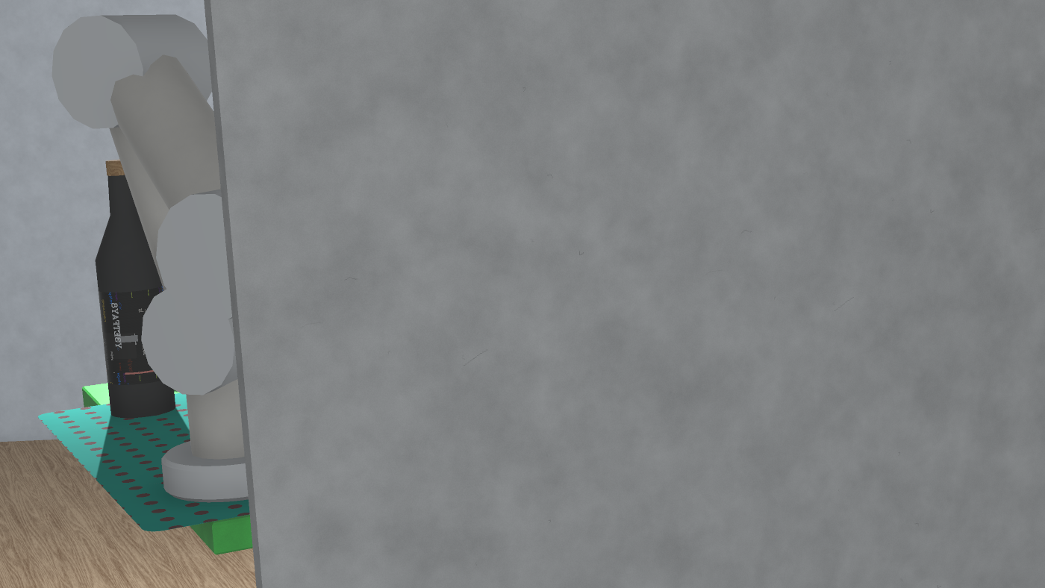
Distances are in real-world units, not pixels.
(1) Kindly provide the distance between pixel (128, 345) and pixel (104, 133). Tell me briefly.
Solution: Looks like 9ft.
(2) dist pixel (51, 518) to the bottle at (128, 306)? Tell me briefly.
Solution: It's about 7ft.
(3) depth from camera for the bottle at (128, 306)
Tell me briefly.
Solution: About 6ft.
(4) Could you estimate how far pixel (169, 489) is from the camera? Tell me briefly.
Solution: The camera is 5ft from pixel (169, 489).
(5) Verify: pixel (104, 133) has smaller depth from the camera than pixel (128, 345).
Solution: No
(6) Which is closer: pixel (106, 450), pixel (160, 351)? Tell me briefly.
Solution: The closer one is pixel (160, 351).
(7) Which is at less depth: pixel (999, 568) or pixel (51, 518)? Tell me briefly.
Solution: Pixel (999, 568) is nearer.
